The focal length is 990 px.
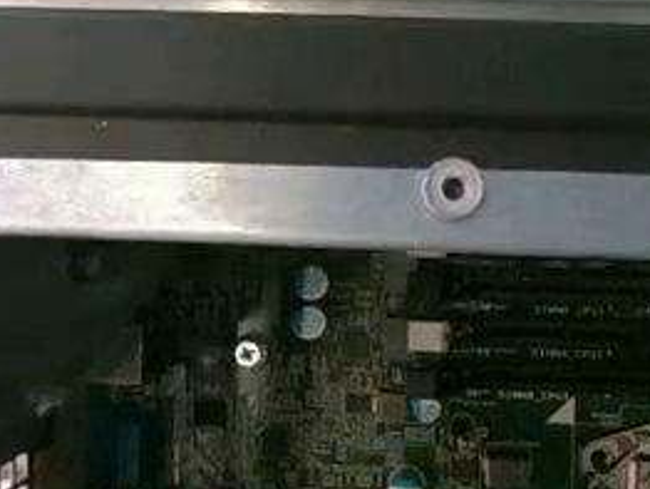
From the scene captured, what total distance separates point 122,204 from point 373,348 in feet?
0.500

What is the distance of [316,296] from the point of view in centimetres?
22.3

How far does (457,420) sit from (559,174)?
0.158 meters

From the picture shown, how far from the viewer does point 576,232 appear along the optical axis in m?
0.077

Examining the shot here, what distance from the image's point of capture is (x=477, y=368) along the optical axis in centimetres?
22.4

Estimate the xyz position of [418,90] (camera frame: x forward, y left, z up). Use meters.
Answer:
(0.077, -0.007, 0.012)

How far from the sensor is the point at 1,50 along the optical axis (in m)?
0.082

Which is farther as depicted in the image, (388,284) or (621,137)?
(388,284)

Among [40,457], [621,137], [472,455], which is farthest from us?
[472,455]

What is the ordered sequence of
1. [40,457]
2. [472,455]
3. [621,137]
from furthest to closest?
[472,455], [40,457], [621,137]

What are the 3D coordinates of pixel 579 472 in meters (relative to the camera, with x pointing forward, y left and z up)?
(0.224, -0.058, -0.052)

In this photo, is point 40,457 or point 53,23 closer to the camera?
point 53,23

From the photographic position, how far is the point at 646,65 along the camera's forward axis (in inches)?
2.93

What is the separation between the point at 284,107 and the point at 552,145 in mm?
22

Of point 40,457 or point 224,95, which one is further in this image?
point 40,457

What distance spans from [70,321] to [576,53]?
0.103 metres

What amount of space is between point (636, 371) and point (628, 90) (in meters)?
0.157

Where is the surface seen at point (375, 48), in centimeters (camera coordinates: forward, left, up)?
(7.8, -0.4, 1.6)

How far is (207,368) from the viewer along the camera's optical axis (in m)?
0.235

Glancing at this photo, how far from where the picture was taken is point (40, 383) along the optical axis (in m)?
0.162

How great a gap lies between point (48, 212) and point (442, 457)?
0.531ft

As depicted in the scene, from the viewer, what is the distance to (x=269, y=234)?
0.081 m

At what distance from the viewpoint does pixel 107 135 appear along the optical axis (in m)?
0.082
